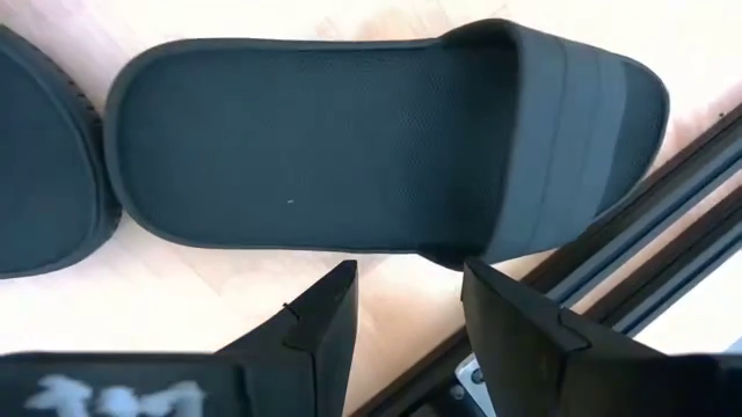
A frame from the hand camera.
**Along the line the hand is pointing, how far ahead of the fingertips does the black slide at (446, 148) lie?**
Approximately 0.08 metres.

**Is the tool tip left of the black slide at (446, 148)? Reply YES or NO.**
YES.

